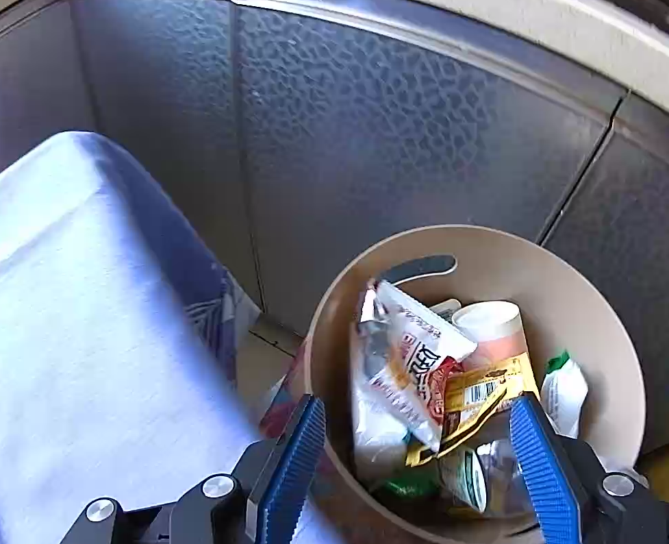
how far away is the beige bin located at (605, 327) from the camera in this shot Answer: About 9.8in.
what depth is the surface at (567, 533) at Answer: About 2.3in.
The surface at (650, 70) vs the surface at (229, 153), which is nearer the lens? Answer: The surface at (650, 70).
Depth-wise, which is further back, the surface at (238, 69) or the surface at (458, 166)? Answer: The surface at (238, 69).
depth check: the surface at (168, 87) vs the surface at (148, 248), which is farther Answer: The surface at (168, 87).
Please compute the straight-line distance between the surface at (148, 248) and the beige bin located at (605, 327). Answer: About 11.6in.
